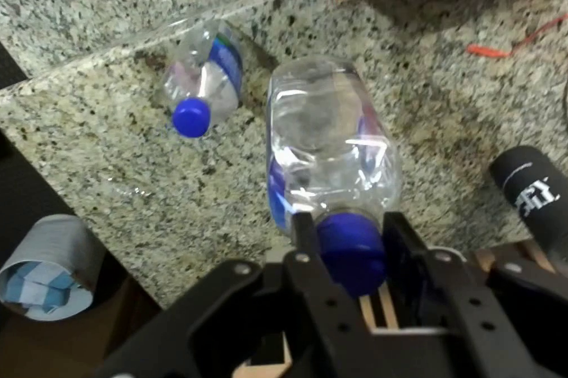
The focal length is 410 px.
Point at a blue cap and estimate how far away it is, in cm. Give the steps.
Location: (191, 115)
Opposite edges: (191, 97), (191, 137)
Span in pixels = 137 − 97 = 40 px
Real span ≈ 3.3 cm
Depth = focal length × real span / span in pixels = 410 × 3.3 / 40 = 33.8 cm
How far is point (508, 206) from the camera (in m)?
0.641
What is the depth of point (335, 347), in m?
0.082
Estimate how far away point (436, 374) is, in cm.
8.4
